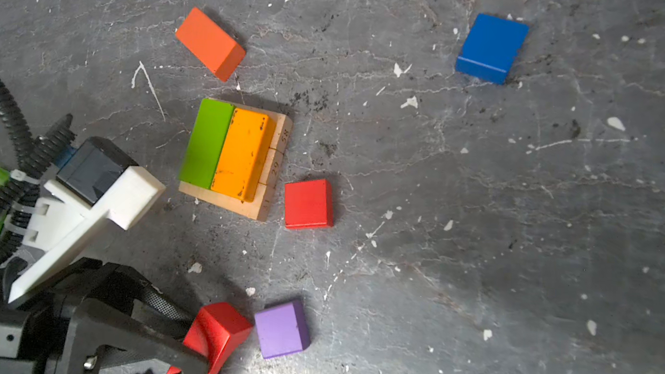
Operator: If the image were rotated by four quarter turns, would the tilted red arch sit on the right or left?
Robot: Left.
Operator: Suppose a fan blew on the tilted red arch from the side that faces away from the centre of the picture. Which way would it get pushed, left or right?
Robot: Right.
